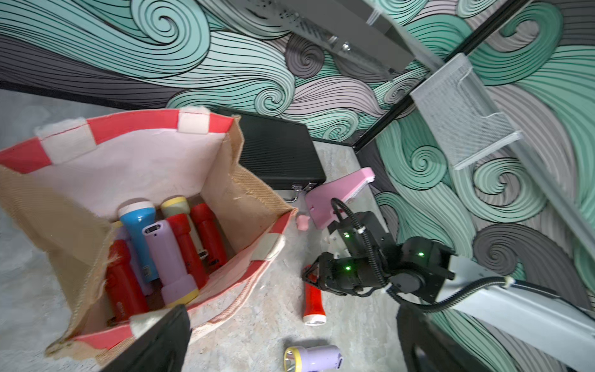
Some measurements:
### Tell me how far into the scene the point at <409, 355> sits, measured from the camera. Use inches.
The depth is 3.4 in.

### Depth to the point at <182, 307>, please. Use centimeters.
Around 8.7 cm.

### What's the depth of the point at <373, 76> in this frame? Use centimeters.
Estimated at 68.8 cm.

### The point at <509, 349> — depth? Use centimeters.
The camera is 60.0 cm from the point at <509, 349>.

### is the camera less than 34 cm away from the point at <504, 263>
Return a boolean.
False

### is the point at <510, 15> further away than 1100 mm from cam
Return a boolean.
False

